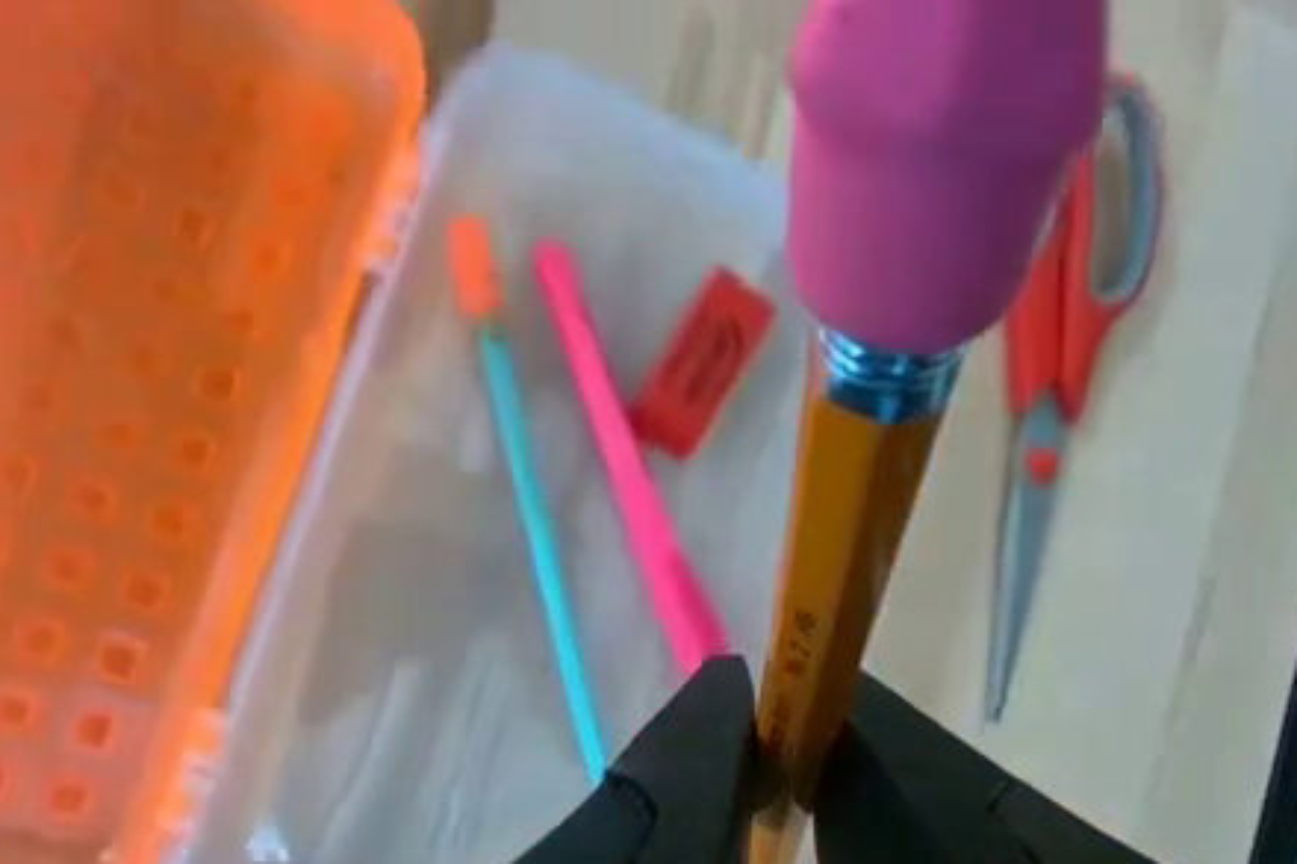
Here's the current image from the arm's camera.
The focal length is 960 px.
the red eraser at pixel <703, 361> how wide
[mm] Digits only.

21

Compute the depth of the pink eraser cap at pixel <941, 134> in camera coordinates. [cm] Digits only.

4.5

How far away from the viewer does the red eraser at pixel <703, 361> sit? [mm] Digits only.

257

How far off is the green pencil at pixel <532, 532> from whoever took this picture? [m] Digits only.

0.255

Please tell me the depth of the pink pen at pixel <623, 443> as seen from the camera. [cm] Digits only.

25.2

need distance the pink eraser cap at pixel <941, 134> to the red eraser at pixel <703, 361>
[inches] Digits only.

8.4

